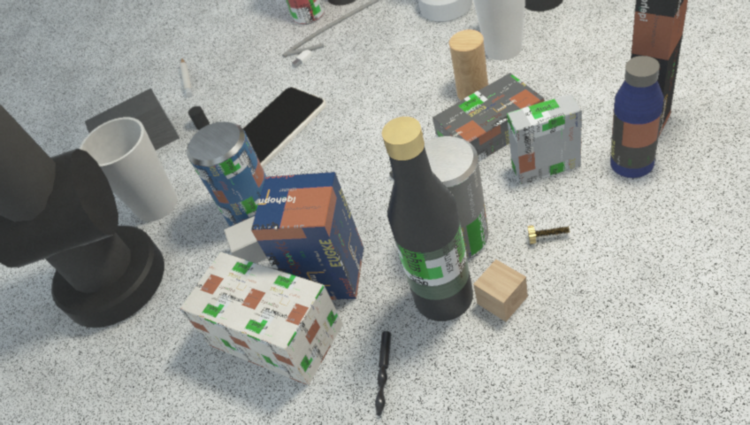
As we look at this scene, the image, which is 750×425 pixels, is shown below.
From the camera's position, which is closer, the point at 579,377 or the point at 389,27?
the point at 579,377

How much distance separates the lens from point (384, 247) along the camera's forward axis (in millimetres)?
734

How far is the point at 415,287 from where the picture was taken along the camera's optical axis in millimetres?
628

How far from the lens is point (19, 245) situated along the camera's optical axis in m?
0.648

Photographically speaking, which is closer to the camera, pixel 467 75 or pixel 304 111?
pixel 467 75

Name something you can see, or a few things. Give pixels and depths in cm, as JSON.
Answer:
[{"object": "box", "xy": [264, 316], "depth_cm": 61.9}]

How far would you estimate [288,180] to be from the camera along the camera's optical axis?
2.140 feet

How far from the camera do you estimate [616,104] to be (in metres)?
0.665

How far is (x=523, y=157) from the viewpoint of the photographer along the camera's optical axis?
2.347ft

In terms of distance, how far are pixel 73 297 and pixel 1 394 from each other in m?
0.124

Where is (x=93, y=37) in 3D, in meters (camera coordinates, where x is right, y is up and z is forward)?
(-0.485, 0.301, 1.160)

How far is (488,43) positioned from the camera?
0.876m

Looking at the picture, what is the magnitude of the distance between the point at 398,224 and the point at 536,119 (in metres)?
0.219

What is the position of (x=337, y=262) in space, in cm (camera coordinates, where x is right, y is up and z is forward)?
(-3.6, -4.8, 64.9)

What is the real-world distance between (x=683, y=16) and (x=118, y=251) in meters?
0.629

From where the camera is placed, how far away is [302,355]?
0.623 m

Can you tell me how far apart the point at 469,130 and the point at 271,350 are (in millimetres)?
332

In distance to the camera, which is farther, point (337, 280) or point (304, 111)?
point (304, 111)
